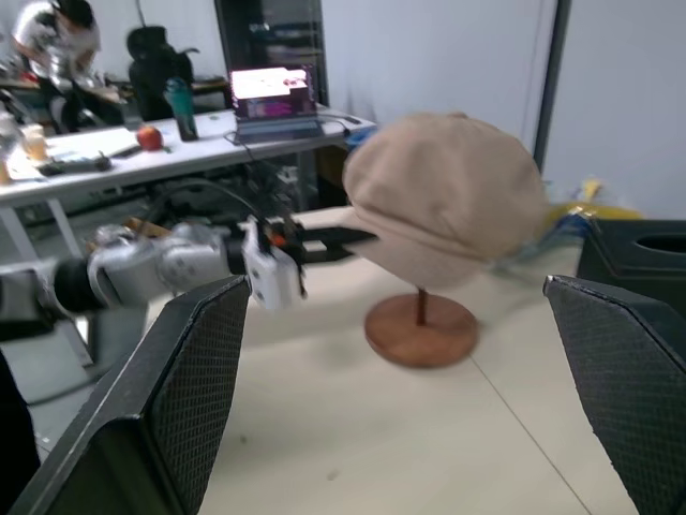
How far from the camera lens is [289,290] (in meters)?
0.352

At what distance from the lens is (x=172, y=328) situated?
7.1 cm

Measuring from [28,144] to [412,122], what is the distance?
139.4 centimetres

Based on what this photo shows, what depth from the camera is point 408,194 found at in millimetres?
413

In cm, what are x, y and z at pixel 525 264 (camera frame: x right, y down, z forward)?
(29.7, 1.2, 66.7)

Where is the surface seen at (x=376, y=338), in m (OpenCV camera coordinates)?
(0.048, 0.099, 0.515)

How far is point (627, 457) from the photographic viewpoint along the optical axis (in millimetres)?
74

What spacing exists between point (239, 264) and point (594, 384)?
364 mm

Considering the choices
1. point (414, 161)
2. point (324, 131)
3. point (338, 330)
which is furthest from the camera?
point (324, 131)

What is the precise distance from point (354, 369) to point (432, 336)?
10.4 cm

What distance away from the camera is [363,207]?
0.436 m

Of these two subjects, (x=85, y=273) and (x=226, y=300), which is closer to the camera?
(x=226, y=300)

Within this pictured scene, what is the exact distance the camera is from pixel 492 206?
0.406 meters

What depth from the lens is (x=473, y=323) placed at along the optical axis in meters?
0.529

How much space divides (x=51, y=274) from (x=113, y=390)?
443 mm

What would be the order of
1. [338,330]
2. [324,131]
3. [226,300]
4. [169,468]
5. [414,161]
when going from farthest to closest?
[324,131] → [338,330] → [414,161] → [226,300] → [169,468]

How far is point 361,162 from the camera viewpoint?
17.40 inches

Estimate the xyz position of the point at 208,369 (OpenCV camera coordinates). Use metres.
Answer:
(-0.023, 0.020, 0.074)

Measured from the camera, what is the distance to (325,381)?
476mm

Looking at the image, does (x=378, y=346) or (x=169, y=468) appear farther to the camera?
(x=378, y=346)

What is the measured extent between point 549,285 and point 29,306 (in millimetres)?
472

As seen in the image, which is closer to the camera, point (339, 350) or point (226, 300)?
point (226, 300)

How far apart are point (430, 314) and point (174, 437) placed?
0.506m
